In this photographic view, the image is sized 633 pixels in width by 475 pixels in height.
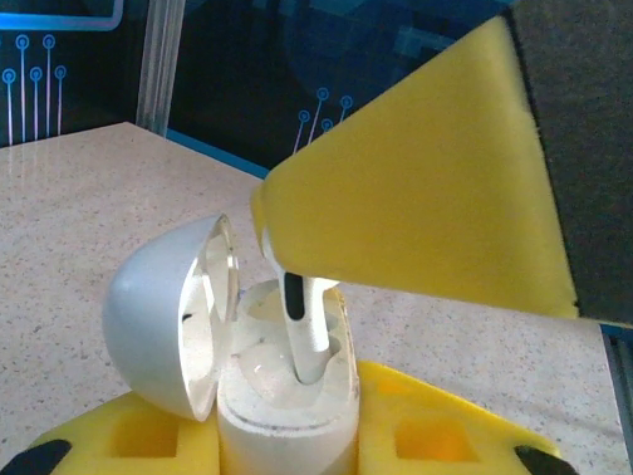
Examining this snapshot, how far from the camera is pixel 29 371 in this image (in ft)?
1.02

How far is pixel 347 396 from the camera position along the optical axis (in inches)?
2.66

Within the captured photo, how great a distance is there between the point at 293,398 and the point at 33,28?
2.105 ft

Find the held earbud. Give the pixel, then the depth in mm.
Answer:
[305, 319], 75 mm

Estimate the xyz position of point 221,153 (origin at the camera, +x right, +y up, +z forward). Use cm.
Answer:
(-15.1, 13.2, 76.2)

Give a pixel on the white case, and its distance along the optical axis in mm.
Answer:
(284, 432), 61 mm

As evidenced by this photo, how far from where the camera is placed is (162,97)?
759 mm

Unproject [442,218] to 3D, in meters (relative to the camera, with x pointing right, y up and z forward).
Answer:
(0.015, 0.002, 0.059)

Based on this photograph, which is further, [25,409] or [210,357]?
[25,409]

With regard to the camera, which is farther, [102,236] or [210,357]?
[102,236]

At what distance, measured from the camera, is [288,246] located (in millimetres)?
71

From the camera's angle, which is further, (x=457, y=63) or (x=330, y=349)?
(x=330, y=349)

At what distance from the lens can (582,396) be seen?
1.482 ft

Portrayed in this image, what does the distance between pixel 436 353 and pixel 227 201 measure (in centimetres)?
30.2

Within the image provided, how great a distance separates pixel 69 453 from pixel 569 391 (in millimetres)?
480

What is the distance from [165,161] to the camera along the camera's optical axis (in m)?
0.66

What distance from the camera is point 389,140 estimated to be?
0.06 meters

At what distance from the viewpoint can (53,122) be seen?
2.052 ft

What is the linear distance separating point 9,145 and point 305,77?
0.40 m
